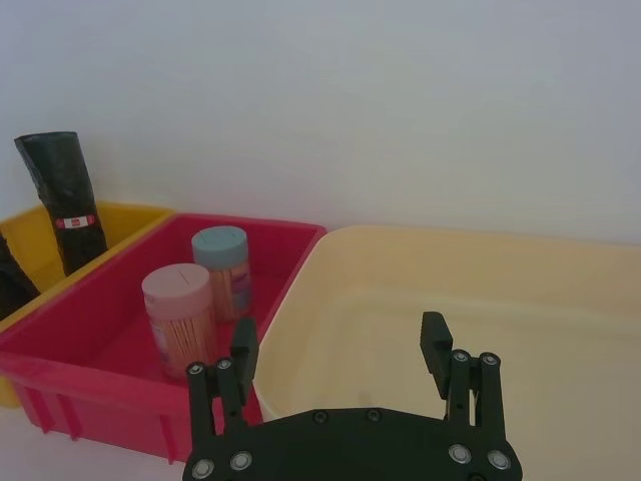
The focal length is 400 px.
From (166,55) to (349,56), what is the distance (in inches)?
7.28

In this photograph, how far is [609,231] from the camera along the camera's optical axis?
0.345 metres

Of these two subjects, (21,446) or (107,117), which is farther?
(107,117)

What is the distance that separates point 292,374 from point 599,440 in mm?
210

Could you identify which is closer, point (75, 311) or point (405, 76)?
point (75, 311)

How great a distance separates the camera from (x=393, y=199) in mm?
392

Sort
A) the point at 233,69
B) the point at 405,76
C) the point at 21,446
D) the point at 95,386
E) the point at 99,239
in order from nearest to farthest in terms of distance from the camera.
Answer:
the point at 95,386, the point at 21,446, the point at 405,76, the point at 233,69, the point at 99,239

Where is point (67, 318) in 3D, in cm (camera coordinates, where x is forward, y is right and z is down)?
(29.9, -19.5, 6.0)

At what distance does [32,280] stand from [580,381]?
54.6 cm

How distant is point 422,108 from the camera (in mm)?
345

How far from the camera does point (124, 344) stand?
13.61 inches

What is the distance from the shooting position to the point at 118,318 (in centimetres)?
35.3

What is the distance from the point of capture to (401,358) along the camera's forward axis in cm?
33.2

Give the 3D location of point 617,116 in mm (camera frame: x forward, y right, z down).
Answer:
(305, 231, -97)

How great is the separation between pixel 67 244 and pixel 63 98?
0.546 feet

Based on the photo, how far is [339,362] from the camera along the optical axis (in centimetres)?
33.0

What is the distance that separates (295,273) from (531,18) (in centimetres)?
26.5

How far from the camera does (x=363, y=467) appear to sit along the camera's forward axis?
97 millimetres

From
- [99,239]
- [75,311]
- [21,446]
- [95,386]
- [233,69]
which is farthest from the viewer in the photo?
[99,239]

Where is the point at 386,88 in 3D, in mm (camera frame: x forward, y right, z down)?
(346, 56, -134)

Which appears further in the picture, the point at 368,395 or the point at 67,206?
the point at 67,206

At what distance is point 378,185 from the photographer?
1.281 ft

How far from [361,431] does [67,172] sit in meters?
0.392
